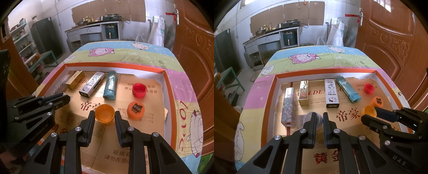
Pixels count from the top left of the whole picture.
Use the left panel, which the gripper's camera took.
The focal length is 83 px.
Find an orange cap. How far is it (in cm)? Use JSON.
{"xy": [105, 113], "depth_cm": 12.4}
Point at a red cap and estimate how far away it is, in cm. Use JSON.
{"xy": [139, 90], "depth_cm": 16.1}
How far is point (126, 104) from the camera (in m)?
0.150
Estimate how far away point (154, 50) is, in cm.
31.1
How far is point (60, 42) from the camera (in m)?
2.118
